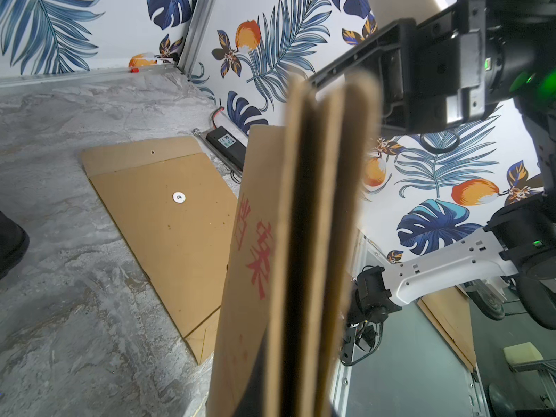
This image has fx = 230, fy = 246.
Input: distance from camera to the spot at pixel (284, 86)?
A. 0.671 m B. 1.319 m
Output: A.
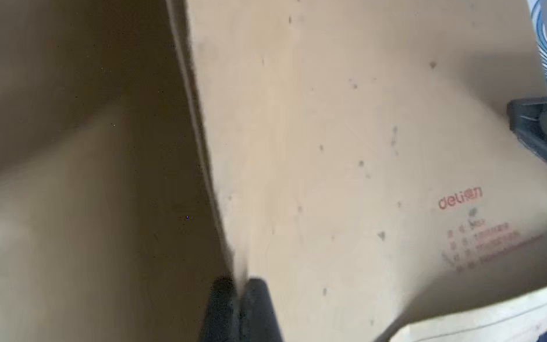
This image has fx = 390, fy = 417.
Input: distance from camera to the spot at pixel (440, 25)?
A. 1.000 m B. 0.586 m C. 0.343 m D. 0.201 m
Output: D.
